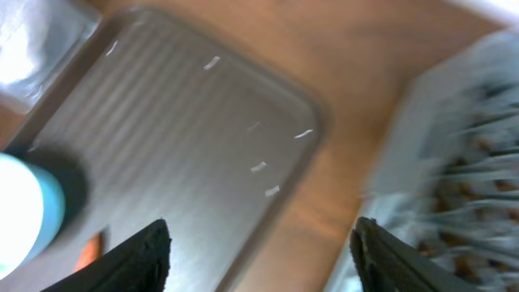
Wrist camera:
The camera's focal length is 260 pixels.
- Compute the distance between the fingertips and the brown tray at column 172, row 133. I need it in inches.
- Roughly 9.3 inches.
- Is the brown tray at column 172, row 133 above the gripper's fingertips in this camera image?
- Yes.
